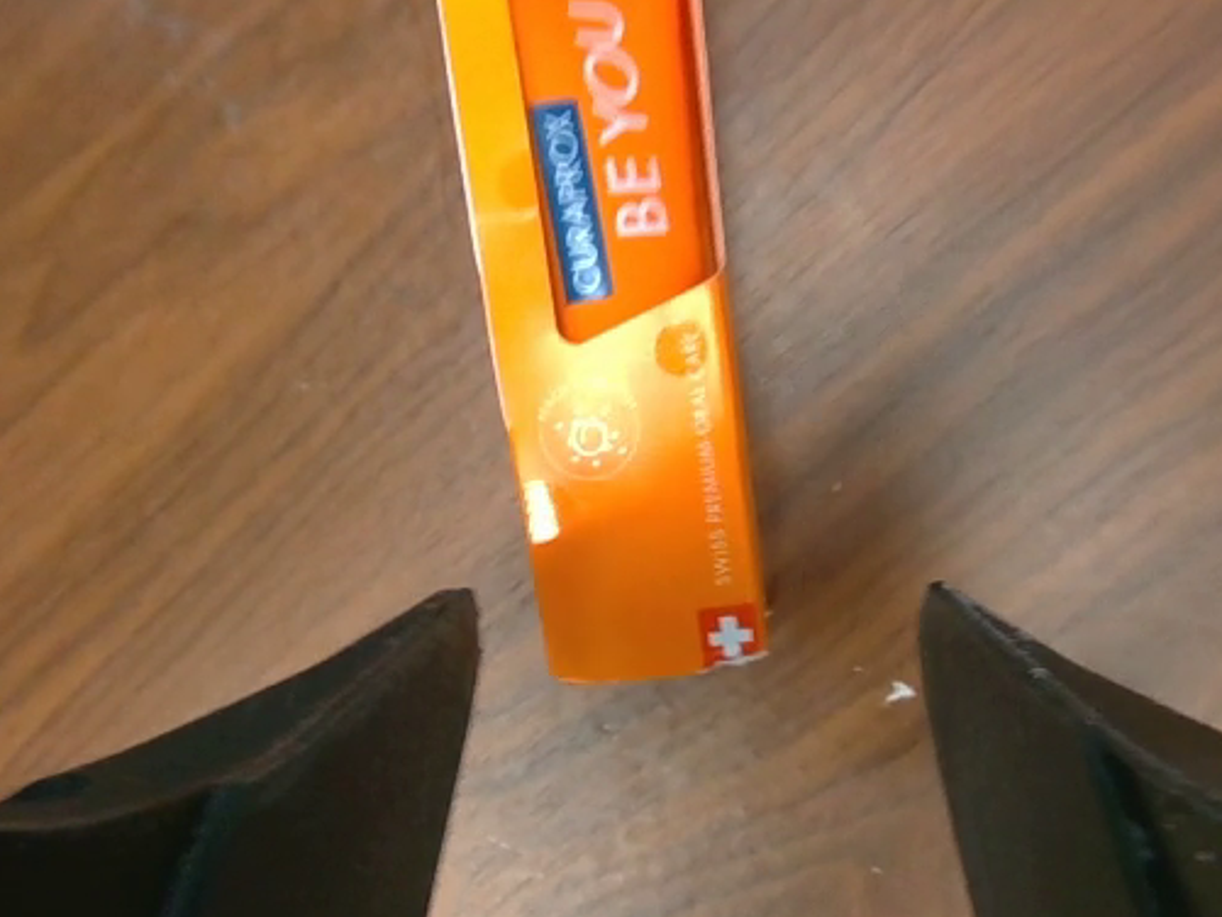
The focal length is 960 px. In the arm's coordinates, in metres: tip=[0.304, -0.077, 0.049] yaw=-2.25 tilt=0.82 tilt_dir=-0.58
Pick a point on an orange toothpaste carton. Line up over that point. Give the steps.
Orange toothpaste carton: pixel (569, 3)
Spot straight below the gripper: (698, 607)
Gap right in the image ≈ -0.019 m
Gap up in the image ≈ 0.094 m
Image right, in the arm's axes = (cos(yaw), sin(yaw)) = (cos(-2.25), sin(-2.25)) = (-0.628, -0.778)
Image up, in the arm's axes = (-sin(yaw), cos(yaw)) = (0.778, -0.628)
Move = gap right × image right + gap up × image up = -0.019 × (-0.628, -0.778) + 0.094 × (0.778, -0.628) = (0.085, -0.044) m
New position = tip + move = (0.304, -0.077) + (0.085, -0.044) = (0.389, -0.121) m
Distance to move = √(0.085² + (-0.044)²) = 0.096 m
Lined up to begin with (within 0.02 m)? 0.096 ≥ 0.02, so no
